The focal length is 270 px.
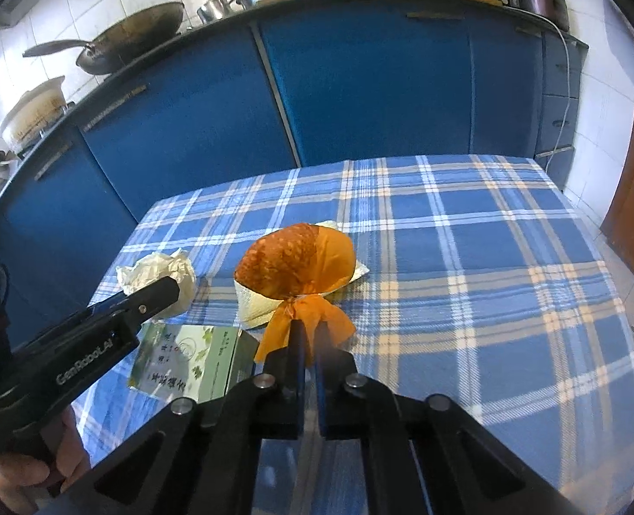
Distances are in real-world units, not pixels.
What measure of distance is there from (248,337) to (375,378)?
7.9cm

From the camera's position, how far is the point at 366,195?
24.9cm

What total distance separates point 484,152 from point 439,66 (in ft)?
1.02

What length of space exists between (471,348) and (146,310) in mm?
190

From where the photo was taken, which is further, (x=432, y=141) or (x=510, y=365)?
(x=432, y=141)

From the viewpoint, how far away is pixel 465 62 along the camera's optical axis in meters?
0.42

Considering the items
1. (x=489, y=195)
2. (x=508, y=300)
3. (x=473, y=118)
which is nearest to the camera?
(x=508, y=300)

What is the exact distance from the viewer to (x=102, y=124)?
32.7 cm

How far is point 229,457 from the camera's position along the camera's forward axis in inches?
1.78

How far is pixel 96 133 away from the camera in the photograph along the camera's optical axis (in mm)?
331

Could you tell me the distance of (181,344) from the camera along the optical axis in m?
0.15

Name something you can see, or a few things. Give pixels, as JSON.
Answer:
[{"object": "big wok", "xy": [131, 32]}, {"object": "white pot", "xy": [34, 114]}]

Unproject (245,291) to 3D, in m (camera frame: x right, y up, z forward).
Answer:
(-0.049, -0.024, 0.178)

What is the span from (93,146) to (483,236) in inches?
24.44

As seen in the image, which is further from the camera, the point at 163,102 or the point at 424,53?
the point at 424,53

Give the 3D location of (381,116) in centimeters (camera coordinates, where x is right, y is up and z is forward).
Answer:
(13.5, 29.3, 48.6)

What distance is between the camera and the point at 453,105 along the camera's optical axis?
496 mm

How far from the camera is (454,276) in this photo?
0.17 m
